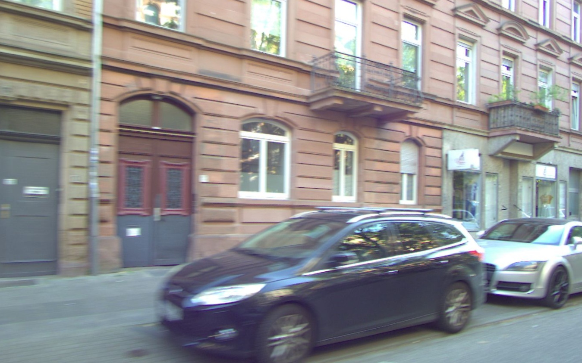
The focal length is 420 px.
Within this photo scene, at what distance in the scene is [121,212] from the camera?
860 centimetres

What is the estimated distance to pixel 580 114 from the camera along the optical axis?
21028mm

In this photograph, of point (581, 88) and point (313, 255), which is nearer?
point (313, 255)

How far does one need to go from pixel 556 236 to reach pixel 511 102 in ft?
29.4

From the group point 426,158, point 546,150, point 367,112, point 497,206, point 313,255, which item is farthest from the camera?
point 546,150

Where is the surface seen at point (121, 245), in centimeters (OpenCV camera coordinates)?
(-353, 128, 850)

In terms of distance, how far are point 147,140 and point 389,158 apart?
7.38 metres

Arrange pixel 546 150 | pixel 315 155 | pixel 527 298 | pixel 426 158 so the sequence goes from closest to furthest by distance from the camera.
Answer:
pixel 527 298
pixel 315 155
pixel 426 158
pixel 546 150

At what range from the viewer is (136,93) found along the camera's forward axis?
890 cm

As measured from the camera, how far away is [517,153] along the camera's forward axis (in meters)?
17.0

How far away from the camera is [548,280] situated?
23.3 feet

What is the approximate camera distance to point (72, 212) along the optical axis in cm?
767

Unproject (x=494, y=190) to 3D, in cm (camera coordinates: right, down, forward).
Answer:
(744, 34, 1657)

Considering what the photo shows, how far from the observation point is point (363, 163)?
12.6 meters

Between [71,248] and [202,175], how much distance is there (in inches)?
124

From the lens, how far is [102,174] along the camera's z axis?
8.12 m

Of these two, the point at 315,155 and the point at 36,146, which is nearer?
the point at 36,146

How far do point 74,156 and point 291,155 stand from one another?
17.4 feet

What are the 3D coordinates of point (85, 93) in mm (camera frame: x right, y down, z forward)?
(-3963, -1639, 7880)

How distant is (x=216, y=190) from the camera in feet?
31.6

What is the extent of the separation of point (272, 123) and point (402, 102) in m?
3.61

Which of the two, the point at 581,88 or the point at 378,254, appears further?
the point at 581,88

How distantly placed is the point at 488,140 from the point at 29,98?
1464cm
